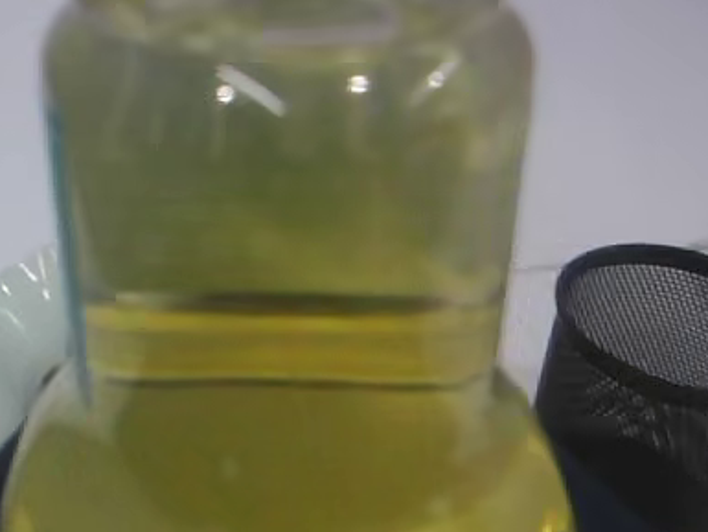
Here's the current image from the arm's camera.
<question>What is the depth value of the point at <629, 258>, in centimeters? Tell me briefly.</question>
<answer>Close to 35.6 centimetres.</answer>
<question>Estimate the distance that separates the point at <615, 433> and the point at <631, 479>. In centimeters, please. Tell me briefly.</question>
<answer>Around 1.8 centimetres, point to point.</answer>
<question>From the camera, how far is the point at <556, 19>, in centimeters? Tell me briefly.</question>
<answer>Somewhere near 86.4 centimetres.</answer>
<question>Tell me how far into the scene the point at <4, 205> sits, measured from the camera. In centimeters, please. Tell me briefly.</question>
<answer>Roughly 53.0 centimetres.</answer>
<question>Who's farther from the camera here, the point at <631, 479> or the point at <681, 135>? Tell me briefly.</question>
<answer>Looks like the point at <681, 135>.</answer>
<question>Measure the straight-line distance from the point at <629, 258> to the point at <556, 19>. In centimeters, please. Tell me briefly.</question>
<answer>About 56.3 centimetres, straight-line.</answer>
